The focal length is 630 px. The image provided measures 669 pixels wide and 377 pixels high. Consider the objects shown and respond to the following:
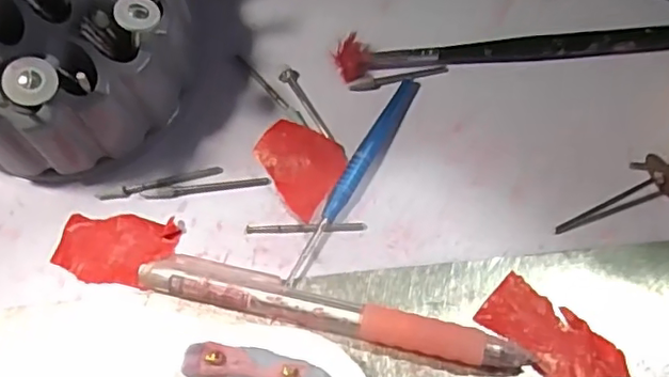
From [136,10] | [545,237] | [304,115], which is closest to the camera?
[136,10]

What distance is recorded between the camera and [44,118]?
8.31 inches

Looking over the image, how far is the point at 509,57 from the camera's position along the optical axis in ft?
0.848

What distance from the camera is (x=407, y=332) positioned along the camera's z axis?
0.685 ft

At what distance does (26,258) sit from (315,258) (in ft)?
0.355

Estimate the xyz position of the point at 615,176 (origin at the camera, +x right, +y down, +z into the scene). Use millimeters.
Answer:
(107, -4, 239)

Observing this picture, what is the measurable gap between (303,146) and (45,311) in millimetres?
111

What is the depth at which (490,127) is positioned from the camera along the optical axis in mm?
253

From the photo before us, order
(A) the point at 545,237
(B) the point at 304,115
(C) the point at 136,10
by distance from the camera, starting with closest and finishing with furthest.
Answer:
(C) the point at 136,10 → (A) the point at 545,237 → (B) the point at 304,115

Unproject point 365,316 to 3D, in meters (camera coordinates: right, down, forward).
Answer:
(0.010, 0.043, 0.211)

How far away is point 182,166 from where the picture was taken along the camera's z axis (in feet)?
0.828

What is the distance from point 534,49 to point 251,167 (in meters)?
0.125

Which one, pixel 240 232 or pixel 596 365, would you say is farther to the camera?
pixel 240 232

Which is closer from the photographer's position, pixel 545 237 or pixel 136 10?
pixel 136 10

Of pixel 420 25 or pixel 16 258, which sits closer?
pixel 16 258

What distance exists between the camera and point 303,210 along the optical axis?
240 millimetres

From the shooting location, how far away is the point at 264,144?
0.251 metres

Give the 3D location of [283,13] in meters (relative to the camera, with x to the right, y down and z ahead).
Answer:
(-0.023, -0.077, 0.280)

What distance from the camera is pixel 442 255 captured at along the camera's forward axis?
0.230m

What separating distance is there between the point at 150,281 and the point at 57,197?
59 mm

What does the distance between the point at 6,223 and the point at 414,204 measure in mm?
157

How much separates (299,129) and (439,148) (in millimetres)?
56

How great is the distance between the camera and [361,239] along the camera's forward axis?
0.236 meters
